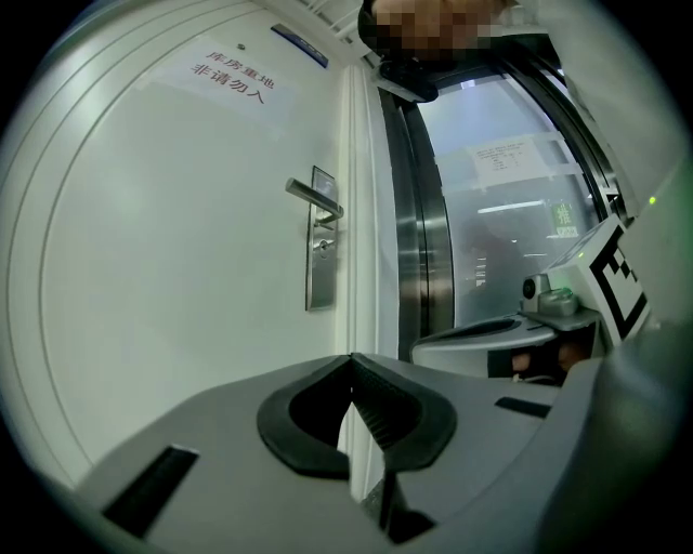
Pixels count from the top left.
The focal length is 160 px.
Of the door lock at (322,246) and the lever handle at (313,196), the more distant from the viewpoint is the door lock.
Relative to the camera, pixel (435,374) sits at a depth of 0.071 m.
For pixel (388,134) versus pixel (311,234), closer to the camera is pixel (311,234).
The real-world distance between the lever handle at (313,196) and the door lock at (322,246) is approximately 0.109 m.
Looking at pixel (485,226) and pixel (338,295), what sits nearer the lens is pixel (338,295).
The vector from pixel (388,134) to pixel (412,246) has a length of 0.622 m.
Between pixel (311,234) and pixel (485,226), the distance is 0.644 m.
